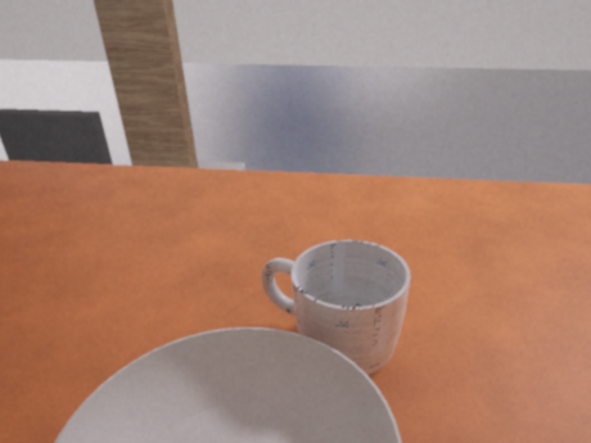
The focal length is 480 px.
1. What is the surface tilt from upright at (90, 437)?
roughly 28°
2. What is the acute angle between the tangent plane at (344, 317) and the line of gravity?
roughly 1°
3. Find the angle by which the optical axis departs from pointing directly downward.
roughly 60°
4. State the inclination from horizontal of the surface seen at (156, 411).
roughly 43°
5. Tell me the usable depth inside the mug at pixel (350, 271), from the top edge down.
roughly 5.3 centimeters
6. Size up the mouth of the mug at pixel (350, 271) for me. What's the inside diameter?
roughly 7.2 centimeters
